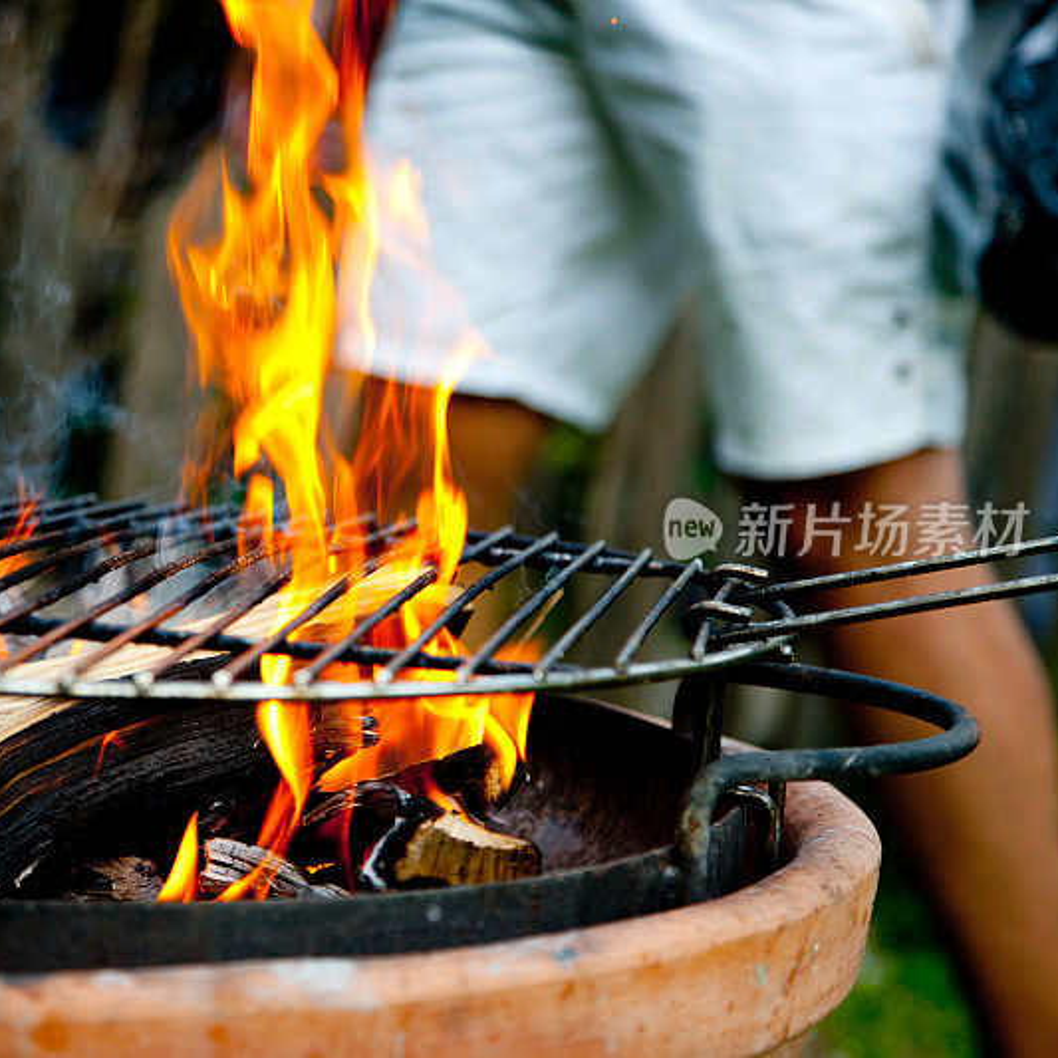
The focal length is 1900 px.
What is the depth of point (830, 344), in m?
0.96
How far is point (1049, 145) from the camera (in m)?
0.89
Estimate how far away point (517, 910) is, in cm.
61.6
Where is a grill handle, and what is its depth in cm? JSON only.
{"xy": [814, 761], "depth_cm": 65.0}
